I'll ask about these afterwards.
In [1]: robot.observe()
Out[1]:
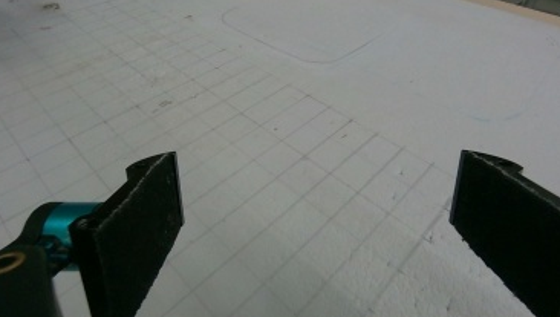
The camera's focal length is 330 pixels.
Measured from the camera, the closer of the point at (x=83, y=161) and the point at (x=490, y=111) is the point at (x=83, y=161).
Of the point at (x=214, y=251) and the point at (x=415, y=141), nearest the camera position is the point at (x=214, y=251).
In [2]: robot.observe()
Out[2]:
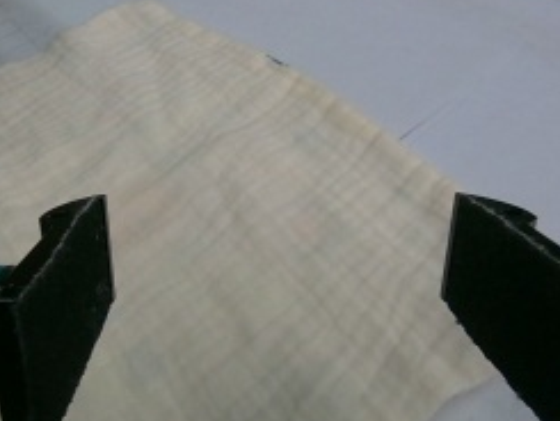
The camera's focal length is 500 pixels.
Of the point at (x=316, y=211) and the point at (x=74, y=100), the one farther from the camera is the point at (x=74, y=100).
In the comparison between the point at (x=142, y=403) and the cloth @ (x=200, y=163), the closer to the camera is the point at (x=142, y=403).
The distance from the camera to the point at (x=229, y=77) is 26.8 centimeters.
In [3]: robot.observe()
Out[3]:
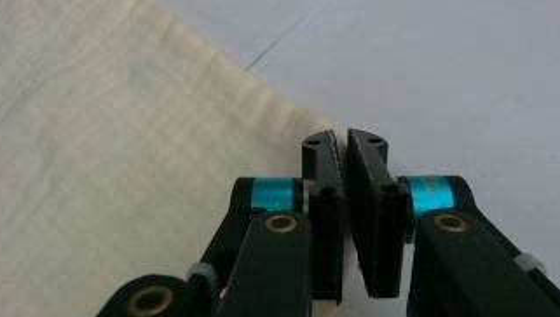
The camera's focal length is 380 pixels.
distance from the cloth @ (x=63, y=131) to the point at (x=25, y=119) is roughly 2.0 centimeters
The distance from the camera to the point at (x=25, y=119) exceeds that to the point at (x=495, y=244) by 9.7 centimeters.
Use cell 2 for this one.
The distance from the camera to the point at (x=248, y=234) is 20.3 centimeters.
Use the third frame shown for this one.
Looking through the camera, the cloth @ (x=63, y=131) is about 15.2 centimeters away.
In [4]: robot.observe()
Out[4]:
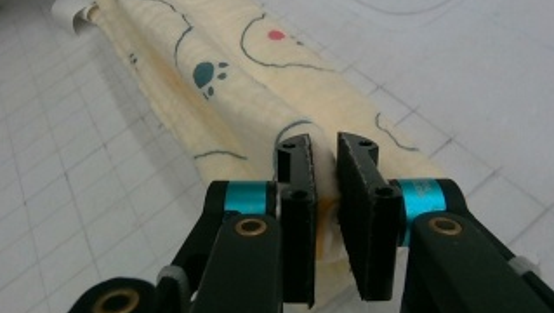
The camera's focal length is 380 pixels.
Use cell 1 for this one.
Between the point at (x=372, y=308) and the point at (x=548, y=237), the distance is 8.5 centimeters.
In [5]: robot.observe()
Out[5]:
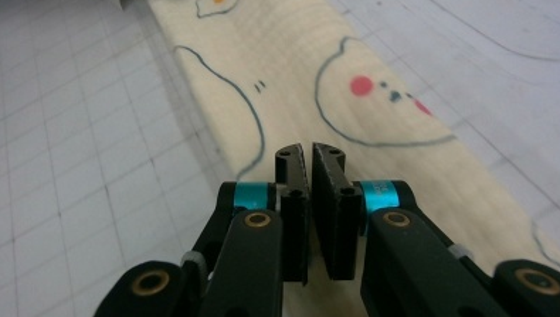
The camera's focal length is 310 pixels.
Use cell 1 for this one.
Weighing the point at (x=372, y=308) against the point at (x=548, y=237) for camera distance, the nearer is the point at (x=548, y=237).
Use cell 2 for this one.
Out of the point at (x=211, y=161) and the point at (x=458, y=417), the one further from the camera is the point at (x=211, y=161).
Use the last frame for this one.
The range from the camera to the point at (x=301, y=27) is 13.2 centimeters.
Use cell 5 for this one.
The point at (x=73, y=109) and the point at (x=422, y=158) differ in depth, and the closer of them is the point at (x=422, y=158).
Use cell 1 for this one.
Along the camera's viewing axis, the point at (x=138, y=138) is 21.0 centimeters out.
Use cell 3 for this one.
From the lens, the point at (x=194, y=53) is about 15.9 centimeters away.
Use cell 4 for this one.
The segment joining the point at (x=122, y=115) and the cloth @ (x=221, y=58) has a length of 7.2 centimeters.
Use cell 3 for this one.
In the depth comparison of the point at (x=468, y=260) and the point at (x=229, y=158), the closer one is the point at (x=468, y=260).
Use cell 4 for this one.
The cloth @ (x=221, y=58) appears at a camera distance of 17.0 centimeters.
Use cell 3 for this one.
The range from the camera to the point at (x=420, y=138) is 12.8 centimeters.
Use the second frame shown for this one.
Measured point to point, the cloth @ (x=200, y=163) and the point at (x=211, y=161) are 0.5 centimeters apart.
